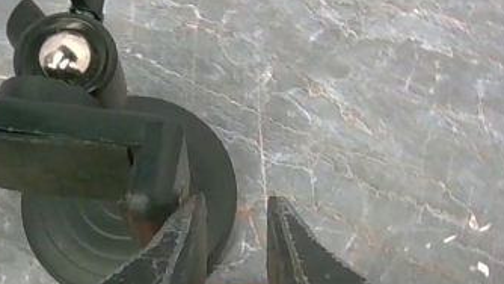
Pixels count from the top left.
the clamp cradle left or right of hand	left
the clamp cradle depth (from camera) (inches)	5
